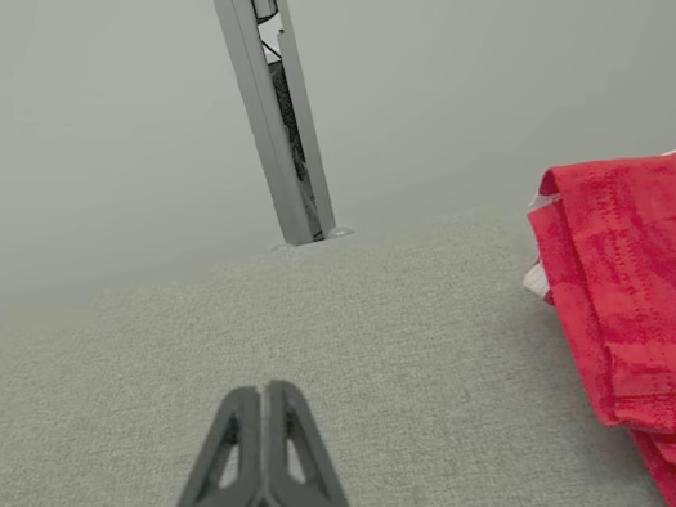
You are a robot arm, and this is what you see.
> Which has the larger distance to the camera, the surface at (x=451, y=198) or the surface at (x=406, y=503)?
The surface at (x=451, y=198).
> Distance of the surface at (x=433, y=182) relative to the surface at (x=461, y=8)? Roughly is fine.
18 cm.
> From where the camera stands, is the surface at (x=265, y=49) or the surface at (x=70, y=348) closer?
The surface at (x=70, y=348).
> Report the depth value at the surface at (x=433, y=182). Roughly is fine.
78 cm.
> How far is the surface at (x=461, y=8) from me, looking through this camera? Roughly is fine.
70 cm.
